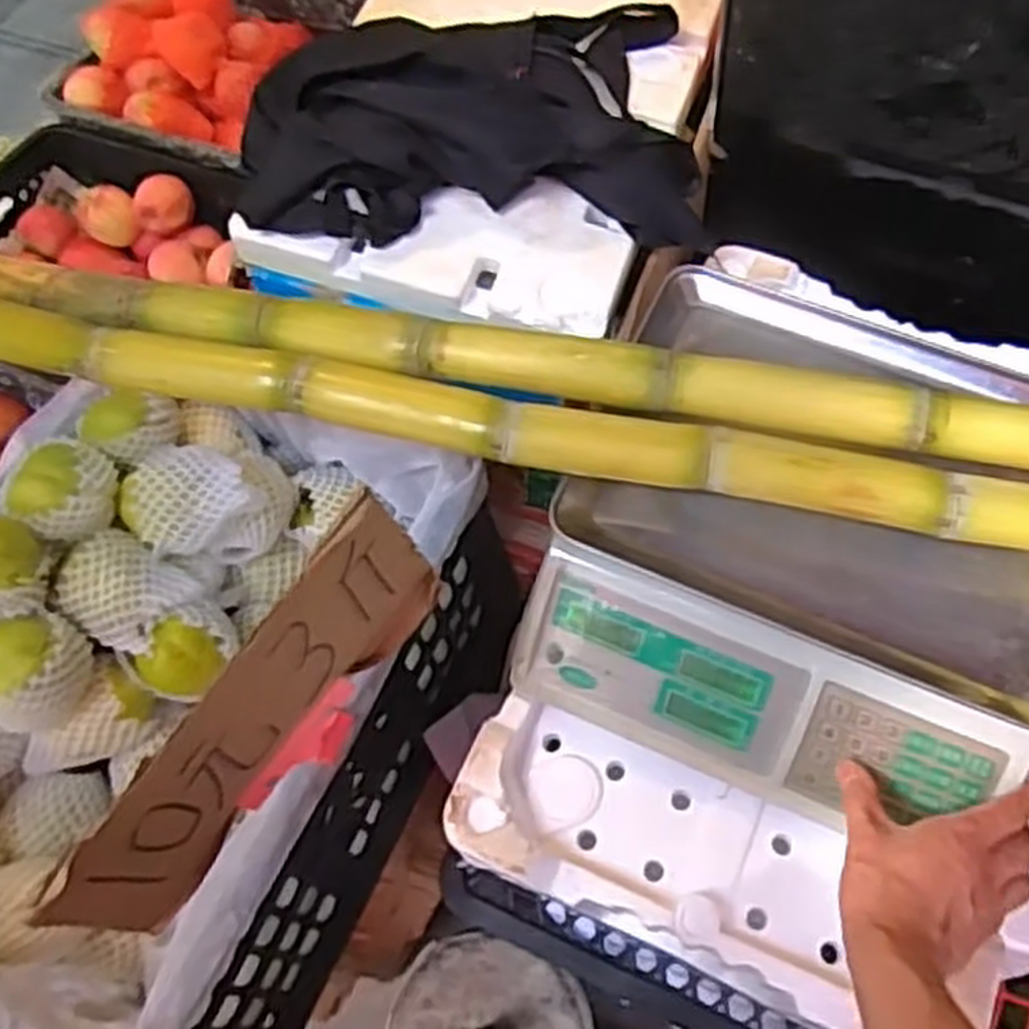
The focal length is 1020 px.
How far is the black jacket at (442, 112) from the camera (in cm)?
78.8
